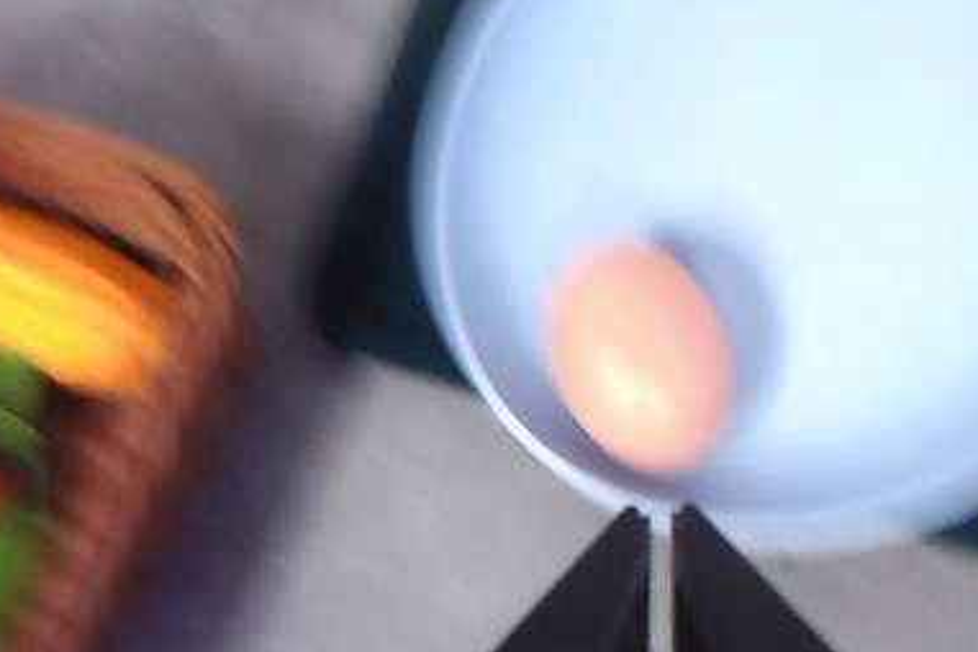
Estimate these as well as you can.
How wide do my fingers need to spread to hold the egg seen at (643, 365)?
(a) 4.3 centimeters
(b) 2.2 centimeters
(a) 4.3 centimeters
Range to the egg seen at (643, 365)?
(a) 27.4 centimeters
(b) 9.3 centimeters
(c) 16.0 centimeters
(a) 27.4 centimeters
